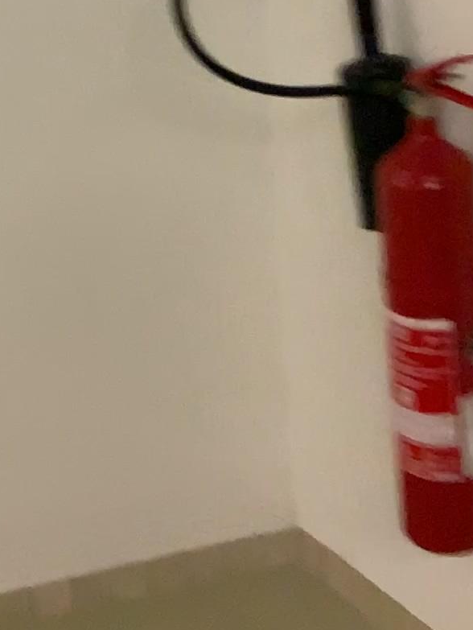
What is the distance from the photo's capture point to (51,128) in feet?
7.04

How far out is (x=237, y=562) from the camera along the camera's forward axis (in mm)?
2574

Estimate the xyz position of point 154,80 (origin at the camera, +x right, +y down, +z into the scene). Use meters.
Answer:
(-0.14, -0.40, 2.18)

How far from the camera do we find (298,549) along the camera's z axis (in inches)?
101

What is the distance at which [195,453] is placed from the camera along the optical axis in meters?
2.46

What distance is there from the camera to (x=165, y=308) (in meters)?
2.33

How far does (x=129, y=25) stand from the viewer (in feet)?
7.01

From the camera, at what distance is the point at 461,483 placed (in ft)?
6.22

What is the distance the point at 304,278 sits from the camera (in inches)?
89.0

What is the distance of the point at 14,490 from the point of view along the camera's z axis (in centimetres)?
237
